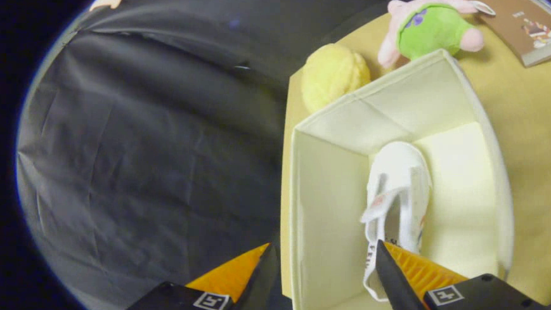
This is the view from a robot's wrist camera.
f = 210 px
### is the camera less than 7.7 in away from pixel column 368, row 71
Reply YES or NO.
NO

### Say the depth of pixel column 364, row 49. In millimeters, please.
Approx. 391 mm

